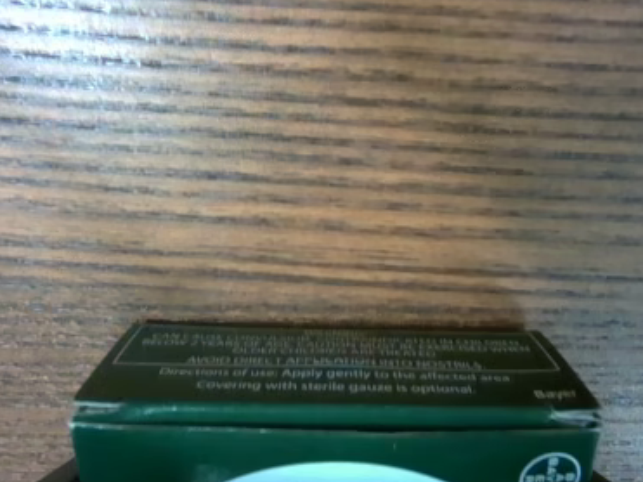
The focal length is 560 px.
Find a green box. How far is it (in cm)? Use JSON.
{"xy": [300, 453], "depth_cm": 6.6}
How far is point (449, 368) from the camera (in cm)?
7.6
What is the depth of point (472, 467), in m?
0.067
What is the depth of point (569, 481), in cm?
6.8
